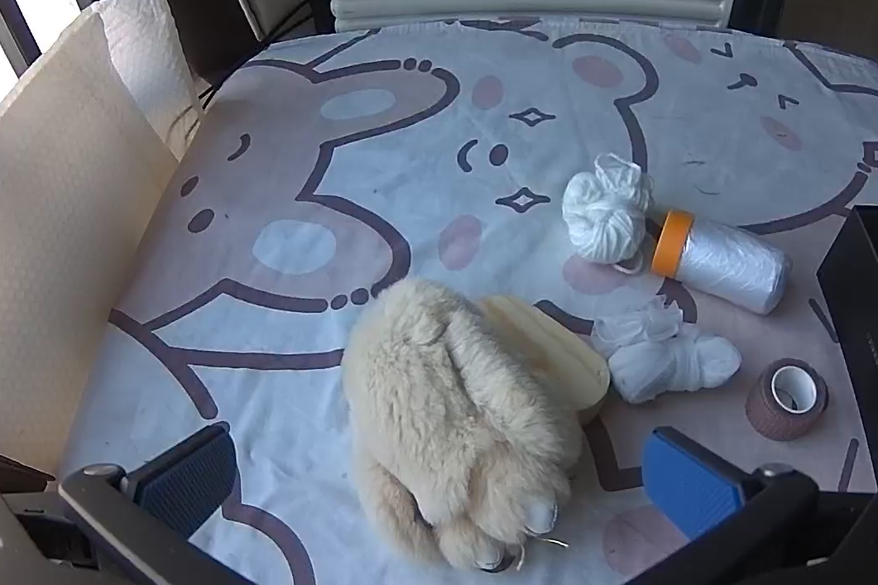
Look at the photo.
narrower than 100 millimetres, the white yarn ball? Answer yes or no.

yes

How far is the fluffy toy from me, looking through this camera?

266 millimetres

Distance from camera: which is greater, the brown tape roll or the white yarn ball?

the white yarn ball

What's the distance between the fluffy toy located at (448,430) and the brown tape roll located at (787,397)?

201 millimetres

